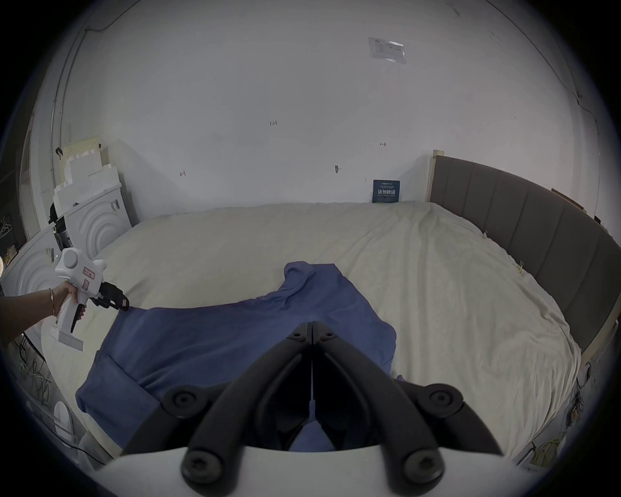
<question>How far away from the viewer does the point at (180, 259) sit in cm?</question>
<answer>52.2 cm</answer>
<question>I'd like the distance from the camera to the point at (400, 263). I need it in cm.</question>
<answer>45.2 cm</answer>
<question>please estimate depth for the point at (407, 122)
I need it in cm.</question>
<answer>80.9 cm</answer>
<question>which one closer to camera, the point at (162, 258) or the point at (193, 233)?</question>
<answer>the point at (162, 258)</answer>
